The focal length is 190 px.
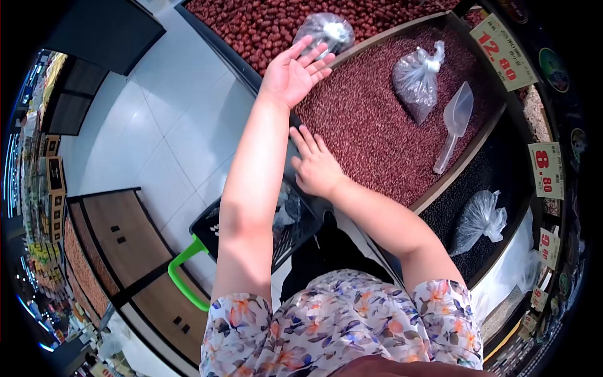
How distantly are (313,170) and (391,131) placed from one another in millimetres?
222

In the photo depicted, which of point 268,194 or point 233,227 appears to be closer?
point 233,227

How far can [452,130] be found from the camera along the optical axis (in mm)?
358

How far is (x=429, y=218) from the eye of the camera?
42.0 cm

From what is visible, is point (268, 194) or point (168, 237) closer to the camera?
point (268, 194)

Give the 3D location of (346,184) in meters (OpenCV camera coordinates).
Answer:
(0.096, -0.024, 0.380)

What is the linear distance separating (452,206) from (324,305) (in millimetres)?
422

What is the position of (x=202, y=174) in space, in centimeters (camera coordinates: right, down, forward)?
(-74.1, -17.0, 135.2)

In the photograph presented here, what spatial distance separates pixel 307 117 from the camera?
1.416 feet

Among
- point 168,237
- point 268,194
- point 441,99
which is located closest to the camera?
point 268,194

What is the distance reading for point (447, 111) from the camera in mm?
364

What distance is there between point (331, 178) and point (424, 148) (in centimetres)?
28.1

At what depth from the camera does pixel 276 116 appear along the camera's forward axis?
0.270 metres

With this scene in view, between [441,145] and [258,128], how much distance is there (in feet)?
1.539

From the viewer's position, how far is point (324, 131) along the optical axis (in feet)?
1.392

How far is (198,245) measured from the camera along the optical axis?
2.249ft

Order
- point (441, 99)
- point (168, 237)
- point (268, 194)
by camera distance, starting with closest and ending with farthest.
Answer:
point (268, 194)
point (441, 99)
point (168, 237)

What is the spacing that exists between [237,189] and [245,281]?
0.425 ft

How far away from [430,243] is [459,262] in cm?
34.5

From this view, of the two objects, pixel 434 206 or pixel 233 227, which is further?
pixel 434 206

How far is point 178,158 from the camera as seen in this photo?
1.397 meters

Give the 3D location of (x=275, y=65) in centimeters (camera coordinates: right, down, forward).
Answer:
(-3.5, -19.4, 23.7)

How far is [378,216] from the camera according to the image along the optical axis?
0.329 metres
